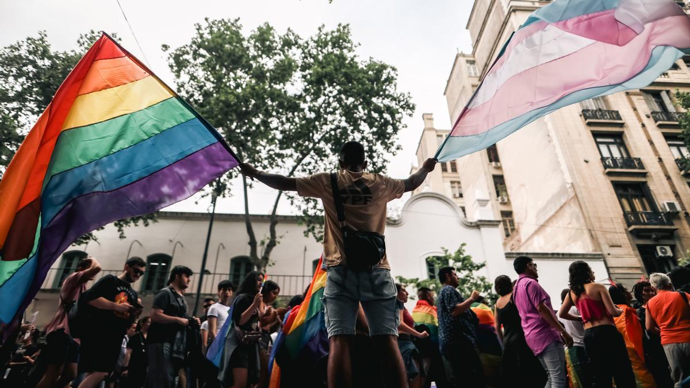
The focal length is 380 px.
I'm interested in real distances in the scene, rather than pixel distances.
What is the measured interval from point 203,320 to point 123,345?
144 cm

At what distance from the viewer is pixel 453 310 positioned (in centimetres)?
507

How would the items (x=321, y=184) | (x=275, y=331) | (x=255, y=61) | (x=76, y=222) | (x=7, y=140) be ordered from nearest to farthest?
(x=321, y=184), (x=76, y=222), (x=275, y=331), (x=7, y=140), (x=255, y=61)

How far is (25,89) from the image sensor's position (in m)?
15.1

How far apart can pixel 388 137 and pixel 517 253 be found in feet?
26.6

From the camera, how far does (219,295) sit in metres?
6.12

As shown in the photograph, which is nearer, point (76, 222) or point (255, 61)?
point (76, 222)

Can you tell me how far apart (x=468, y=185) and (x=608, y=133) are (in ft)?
34.3

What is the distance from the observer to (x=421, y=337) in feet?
17.1

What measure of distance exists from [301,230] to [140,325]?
51.7 ft

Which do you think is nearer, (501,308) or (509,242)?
(501,308)

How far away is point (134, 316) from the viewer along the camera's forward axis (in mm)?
4406

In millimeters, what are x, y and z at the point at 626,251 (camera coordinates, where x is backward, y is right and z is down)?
(-18125, 13318, 2721)

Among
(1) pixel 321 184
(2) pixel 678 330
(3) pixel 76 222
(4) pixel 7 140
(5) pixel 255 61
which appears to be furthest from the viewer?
(5) pixel 255 61

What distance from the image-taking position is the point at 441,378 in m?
5.48

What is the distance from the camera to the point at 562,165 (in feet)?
67.6

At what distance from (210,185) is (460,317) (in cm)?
1547

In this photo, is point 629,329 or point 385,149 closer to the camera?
point 629,329

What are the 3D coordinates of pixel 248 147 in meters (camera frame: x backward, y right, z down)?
(-17.67, -4.44, -2.15)

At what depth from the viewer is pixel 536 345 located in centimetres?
437

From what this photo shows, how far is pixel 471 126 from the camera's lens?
151 inches

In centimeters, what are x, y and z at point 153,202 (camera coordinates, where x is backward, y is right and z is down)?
(-370, -185, 8)

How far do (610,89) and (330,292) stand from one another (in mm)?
3085
